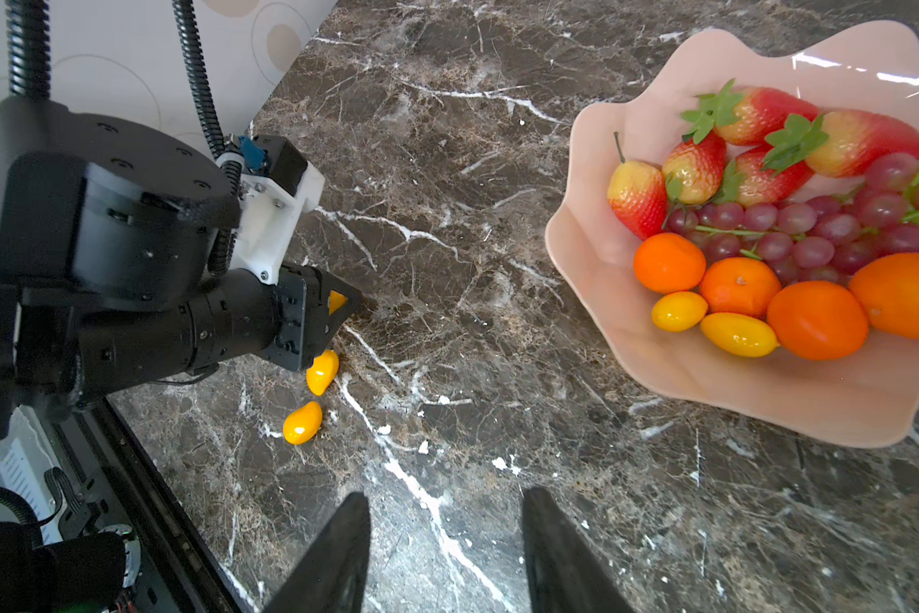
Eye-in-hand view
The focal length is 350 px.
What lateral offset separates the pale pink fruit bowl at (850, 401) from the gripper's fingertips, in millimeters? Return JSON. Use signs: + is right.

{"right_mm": 211}

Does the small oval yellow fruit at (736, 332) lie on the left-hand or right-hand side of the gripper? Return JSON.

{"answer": "right"}

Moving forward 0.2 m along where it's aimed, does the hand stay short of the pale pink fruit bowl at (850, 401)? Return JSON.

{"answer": false}

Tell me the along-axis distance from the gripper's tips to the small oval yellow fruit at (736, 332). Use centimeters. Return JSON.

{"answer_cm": 12.1}

